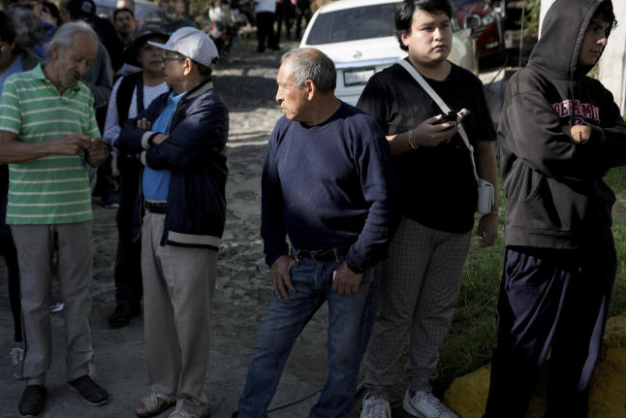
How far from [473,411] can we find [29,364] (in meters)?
2.20

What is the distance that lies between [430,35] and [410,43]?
12cm

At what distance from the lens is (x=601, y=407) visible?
3609 millimetres

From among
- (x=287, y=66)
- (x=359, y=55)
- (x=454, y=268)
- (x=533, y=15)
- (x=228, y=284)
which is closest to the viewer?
(x=287, y=66)

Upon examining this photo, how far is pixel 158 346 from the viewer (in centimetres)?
382

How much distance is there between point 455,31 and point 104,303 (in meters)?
5.45

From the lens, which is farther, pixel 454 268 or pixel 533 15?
pixel 533 15

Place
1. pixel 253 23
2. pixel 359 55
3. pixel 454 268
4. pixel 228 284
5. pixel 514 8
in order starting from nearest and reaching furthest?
1. pixel 454 268
2. pixel 228 284
3. pixel 359 55
4. pixel 514 8
5. pixel 253 23

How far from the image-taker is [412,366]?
3.83 metres

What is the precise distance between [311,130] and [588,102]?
1.13 meters

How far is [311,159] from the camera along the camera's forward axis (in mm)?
3171

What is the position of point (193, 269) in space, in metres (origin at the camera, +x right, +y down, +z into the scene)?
(-0.56, 0.28, 3.63)

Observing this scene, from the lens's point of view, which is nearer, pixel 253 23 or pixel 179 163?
pixel 179 163

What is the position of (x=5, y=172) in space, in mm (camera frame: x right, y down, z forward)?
(-1664, -198, 4107)

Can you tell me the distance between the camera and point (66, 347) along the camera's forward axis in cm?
430

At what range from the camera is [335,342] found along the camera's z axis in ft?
10.9

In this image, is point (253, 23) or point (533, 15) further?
point (253, 23)

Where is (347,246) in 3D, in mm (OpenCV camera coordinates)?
(141, 155, 3234)

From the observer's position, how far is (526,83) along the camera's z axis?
316cm

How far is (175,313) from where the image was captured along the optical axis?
368 centimetres

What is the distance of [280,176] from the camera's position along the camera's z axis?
10.7 ft

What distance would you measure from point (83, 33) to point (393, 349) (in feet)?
7.12

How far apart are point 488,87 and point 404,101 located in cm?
824
